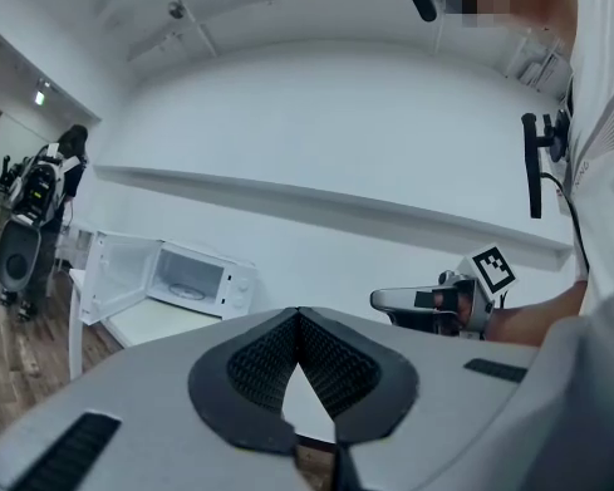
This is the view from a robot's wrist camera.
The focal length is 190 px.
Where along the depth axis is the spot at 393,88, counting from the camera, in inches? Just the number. 37.8
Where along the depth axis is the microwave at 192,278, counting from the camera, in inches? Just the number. 36.9
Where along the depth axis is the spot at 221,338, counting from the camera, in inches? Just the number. 3.0
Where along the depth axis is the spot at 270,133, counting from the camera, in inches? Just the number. 41.5
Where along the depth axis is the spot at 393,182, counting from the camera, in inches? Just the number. 34.6
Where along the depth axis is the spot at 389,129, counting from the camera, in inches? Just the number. 36.3
